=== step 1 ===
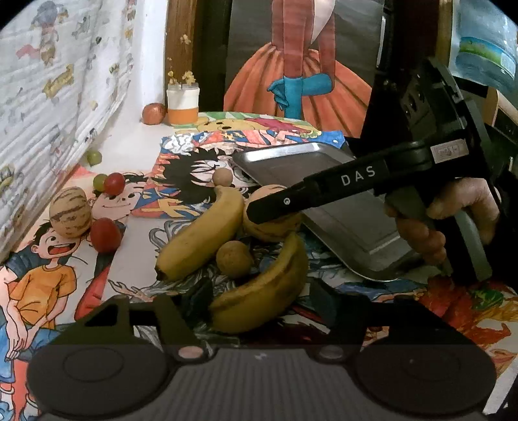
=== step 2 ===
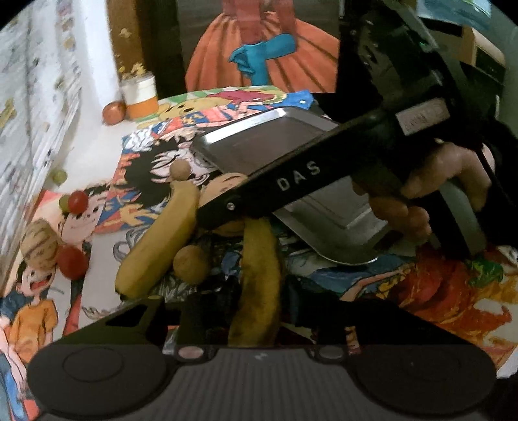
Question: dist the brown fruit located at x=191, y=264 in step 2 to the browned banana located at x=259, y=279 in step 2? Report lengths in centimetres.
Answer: 5.5cm

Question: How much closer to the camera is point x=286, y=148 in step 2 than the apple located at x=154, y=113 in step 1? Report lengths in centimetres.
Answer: 20.7cm

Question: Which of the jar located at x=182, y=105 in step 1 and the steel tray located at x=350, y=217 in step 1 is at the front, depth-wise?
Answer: the steel tray

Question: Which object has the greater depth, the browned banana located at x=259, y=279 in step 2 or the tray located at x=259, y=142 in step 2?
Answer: the tray

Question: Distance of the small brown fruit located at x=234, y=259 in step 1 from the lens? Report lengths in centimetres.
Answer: 17.5cm

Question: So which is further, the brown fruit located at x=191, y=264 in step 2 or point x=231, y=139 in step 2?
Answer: point x=231, y=139 in step 2

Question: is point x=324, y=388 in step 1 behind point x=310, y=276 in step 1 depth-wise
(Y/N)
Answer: N

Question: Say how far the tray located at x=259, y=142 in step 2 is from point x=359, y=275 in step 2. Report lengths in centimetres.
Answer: 23.6cm

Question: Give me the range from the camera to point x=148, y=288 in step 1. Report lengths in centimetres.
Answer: 16.3cm

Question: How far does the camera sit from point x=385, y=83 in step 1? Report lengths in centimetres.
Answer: 79.5cm

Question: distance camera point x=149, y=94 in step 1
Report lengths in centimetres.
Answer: 55.1cm

